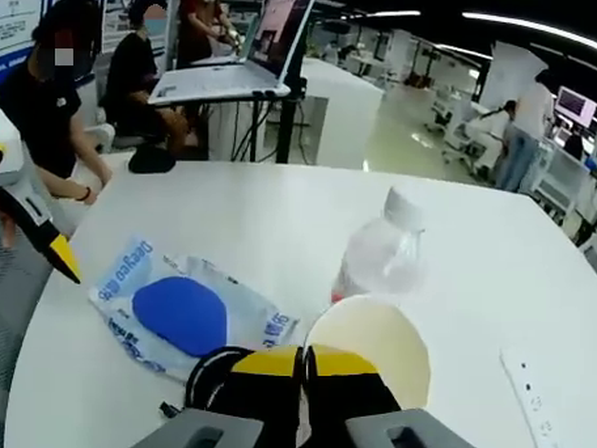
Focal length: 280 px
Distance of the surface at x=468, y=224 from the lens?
48.5 centimetres
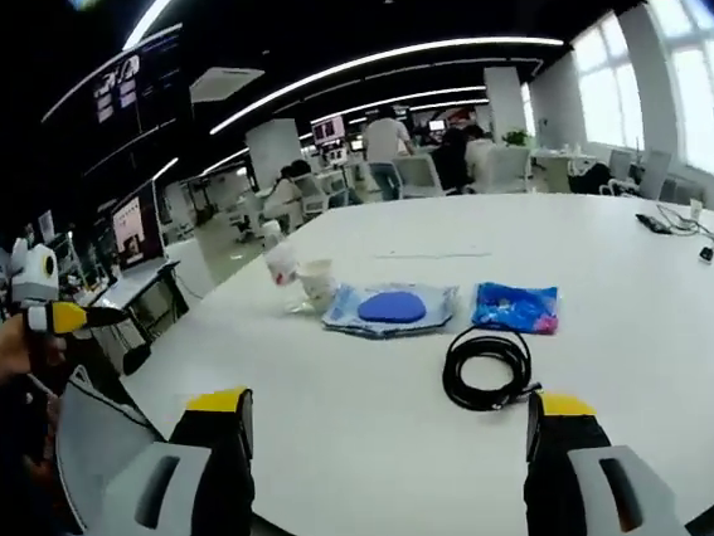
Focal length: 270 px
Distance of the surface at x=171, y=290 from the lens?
76.0 centimetres
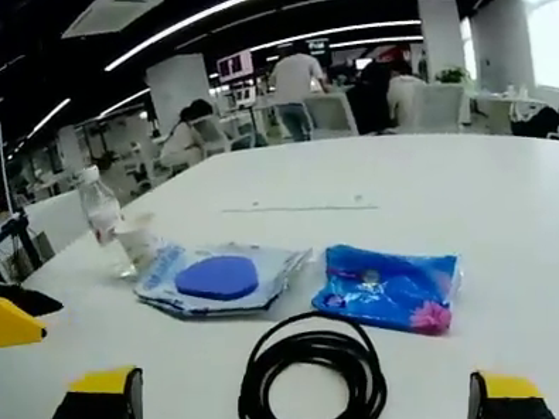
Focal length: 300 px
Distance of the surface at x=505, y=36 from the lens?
310.0 centimetres
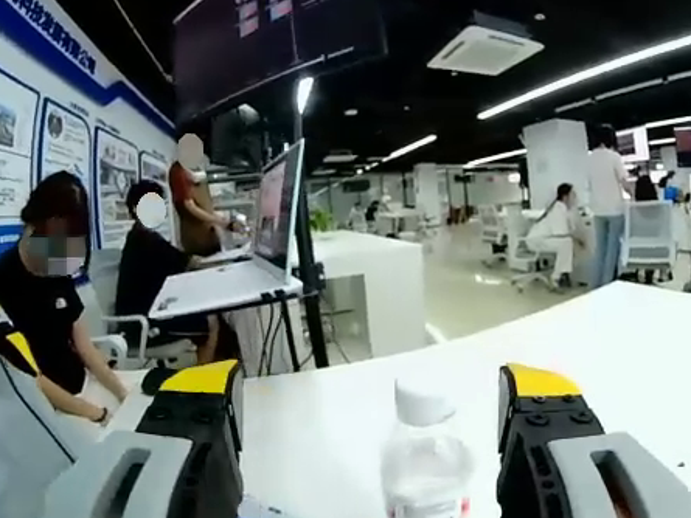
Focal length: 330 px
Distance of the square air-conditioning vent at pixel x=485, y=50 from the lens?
248.5 centimetres
